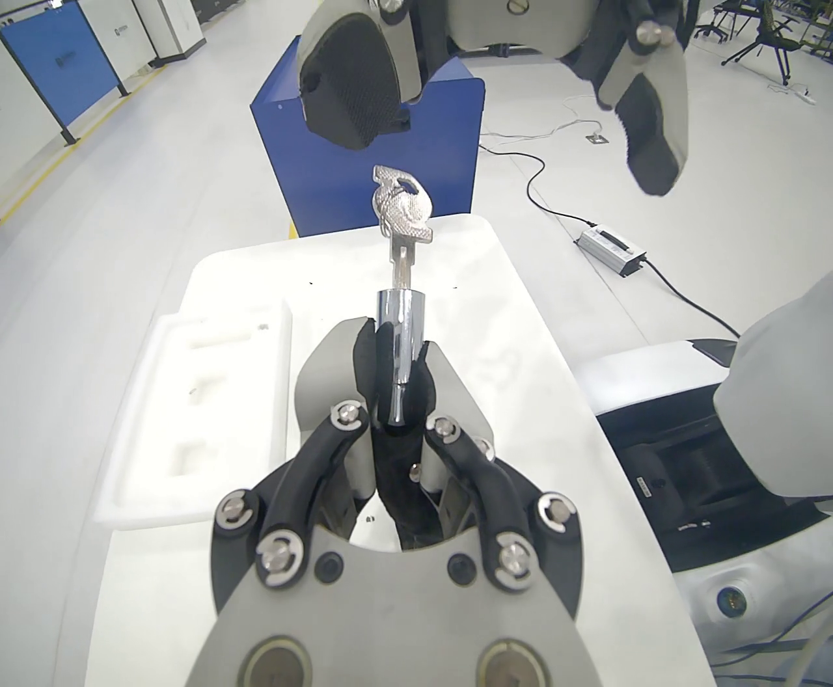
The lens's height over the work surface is 37.9 centimeters.
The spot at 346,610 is 30.9 centimeters above the work surface.
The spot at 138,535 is 0.0 centimeters above the work surface.
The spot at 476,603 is 30.7 centimeters above the work surface.
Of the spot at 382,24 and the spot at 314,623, the spot at 314,623 is lower.
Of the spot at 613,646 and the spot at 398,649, the spot at 613,646 is lower.
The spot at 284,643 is 31.1 centimeters above the work surface.
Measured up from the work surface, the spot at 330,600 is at 30.9 centimeters.
